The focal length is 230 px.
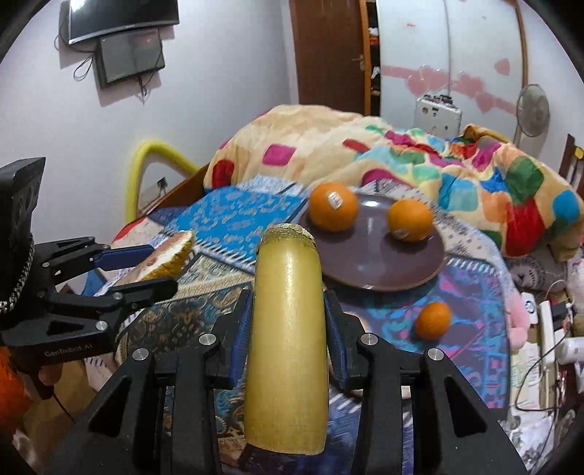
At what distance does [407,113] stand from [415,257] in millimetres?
1890

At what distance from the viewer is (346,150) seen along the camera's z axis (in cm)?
56.9

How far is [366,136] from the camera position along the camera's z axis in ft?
2.240

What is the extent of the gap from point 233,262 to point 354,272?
143 millimetres

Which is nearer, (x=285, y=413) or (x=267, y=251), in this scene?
(x=285, y=413)

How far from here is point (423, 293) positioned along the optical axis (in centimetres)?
20.9

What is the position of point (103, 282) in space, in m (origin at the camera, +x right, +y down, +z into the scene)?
(-0.398, 0.087, 0.373)

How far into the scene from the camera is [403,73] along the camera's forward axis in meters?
1.289

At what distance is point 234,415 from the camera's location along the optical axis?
0.443 feet

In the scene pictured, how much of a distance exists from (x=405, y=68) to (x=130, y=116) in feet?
6.615

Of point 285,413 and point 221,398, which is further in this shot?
point 221,398

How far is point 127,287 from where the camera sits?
4.63 inches

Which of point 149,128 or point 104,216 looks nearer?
point 104,216

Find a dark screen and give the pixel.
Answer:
[128, 51]

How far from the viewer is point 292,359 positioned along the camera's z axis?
0.270ft

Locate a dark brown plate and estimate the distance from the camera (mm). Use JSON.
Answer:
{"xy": [380, 263], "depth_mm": 243}

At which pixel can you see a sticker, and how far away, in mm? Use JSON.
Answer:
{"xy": [335, 199], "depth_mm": 257}

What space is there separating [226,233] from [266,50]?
2.376 metres

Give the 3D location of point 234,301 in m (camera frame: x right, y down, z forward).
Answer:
(-0.053, 0.061, 0.228)

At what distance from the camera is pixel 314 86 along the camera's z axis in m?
2.181
